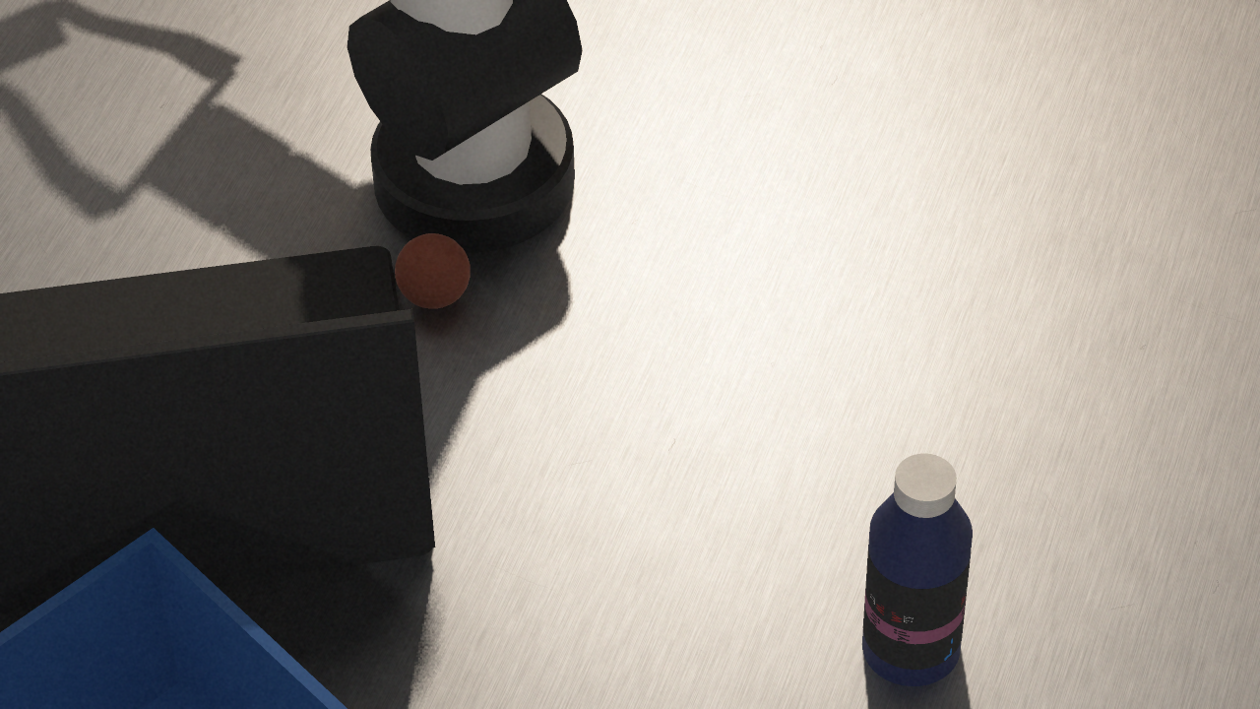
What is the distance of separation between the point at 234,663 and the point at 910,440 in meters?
0.409

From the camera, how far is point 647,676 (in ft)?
5.421

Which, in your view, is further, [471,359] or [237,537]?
[471,359]

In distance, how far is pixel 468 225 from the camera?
182.9 cm

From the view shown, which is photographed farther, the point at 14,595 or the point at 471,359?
the point at 471,359

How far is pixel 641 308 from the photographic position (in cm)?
182.1

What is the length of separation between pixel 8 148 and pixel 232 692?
0.468 meters

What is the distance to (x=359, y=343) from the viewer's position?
154.3 cm

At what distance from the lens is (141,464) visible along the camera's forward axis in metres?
1.595

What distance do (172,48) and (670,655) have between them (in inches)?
21.79

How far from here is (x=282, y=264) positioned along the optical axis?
6.011ft

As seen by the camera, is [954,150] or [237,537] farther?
[954,150]

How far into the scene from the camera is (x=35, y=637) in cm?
154.0

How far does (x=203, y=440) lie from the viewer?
158.7 centimetres

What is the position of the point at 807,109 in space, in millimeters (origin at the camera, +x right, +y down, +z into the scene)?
(107, -148, 1926)

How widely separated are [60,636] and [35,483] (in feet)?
0.279

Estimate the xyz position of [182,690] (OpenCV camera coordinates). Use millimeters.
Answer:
(-231, 173, 1647)
